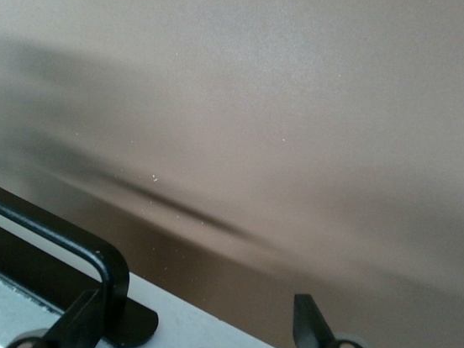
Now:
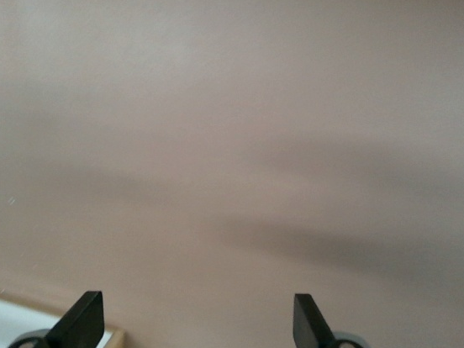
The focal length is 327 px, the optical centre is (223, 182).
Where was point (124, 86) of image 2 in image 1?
[371, 17]
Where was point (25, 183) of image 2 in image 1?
[181, 151]
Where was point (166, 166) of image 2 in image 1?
[412, 147]
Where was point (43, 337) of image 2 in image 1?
on the gripper
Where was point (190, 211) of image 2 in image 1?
[437, 223]
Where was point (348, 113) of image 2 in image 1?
out of view
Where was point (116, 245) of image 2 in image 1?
[296, 255]
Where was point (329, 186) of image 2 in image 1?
out of view
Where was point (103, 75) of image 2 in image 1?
[339, 0]
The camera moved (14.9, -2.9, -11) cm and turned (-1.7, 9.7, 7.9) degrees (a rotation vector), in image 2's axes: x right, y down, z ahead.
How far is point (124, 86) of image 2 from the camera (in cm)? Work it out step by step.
In image 1: (371, 17)
Lens distortion: small
Corrected for the turn = (371, 17) rotated by (1.7, -9.7, -7.9) degrees = (287, -1)
Disparity in x = 287 - 124 = 163 px
Pixels from centre = 287 - 223 = 64 px
Depth = (focal length × move right - pixels from centre × move ahead) / disparity = (327 × 14.9 - 64 × (-11)) / 163 = (4872.3 - (-704)) / 163 = 5576.3 / 163 = 34.2 cm
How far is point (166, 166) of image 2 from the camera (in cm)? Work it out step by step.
In image 1: (412, 147)
Lens distortion: small
Corrected for the turn = (412, 147) rotated by (1.7, -9.7, -7.9) degrees = (338, 120)
Disparity in x = 338 - 166 = 172 px
Pixels from centre = 338 - 223 = 115 px
Depth = (focal length × move right - pixels from centre × move ahead) / disparity = (327 × 14.9 - 115 × (-11)) / 172 = (4872.3 - (-1265)) / 172 = 6137.3 / 172 = 35.7 cm
